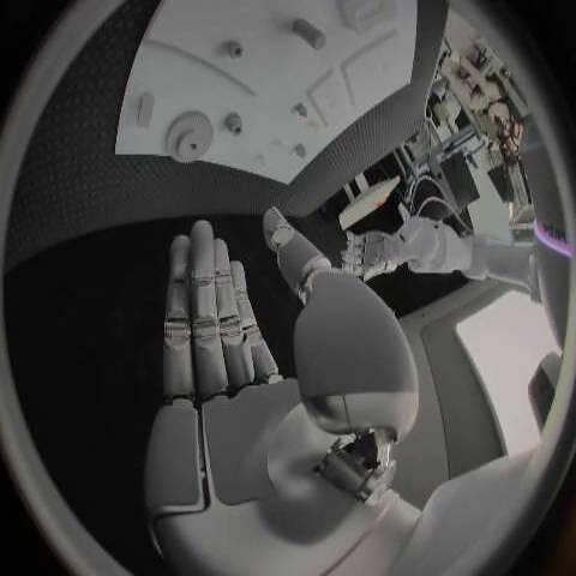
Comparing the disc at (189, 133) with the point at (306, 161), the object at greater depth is the point at (306, 161).
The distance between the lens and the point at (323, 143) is 319mm.
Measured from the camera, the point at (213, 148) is 189mm away.
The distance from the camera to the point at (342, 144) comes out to 356mm.
